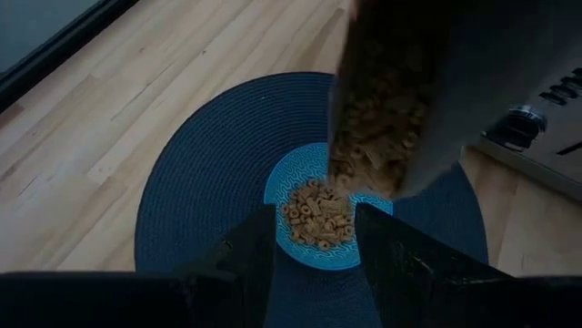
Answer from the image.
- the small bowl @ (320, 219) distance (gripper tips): 168 millimeters.
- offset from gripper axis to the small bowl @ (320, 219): Right by 15 millimeters / down by 84 millimeters.
